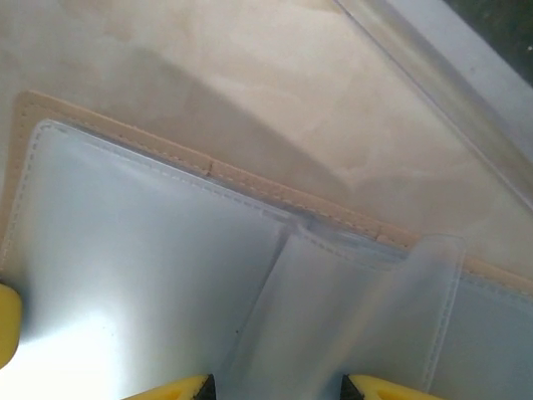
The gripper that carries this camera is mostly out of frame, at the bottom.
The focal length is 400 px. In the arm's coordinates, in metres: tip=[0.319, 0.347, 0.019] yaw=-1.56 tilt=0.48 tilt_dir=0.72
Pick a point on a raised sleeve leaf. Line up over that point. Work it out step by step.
Raised sleeve leaf: pixel (358, 303)
Spot straight below the gripper: (288, 383)
Gap right in the picture ≈ 0.017 m
Gap up in the picture ≈ 0.022 m
Picture right, in the arm's axes = (cos(yaw), sin(yaw)) = (cos(-1.56), sin(-1.56)) = (0.011, -1.000)
Picture up, in the arm's axes = (-sin(yaw), cos(yaw)) = (1.000, 0.011)
Move = gap right · picture right + gap up · picture up = 0.017 · (0.011, -1.000) + 0.022 · (1.000, 0.011) = (0.022, -0.017) m
Target = tip + move = (0.319, 0.347) + (0.022, -0.017) = (0.341, 0.330) m
Length of the move = √(0.022² + (-0.017)²) = 0.028 m
Lined up already (within 0.02 m)? 0.028 ≥ 0.02, so no
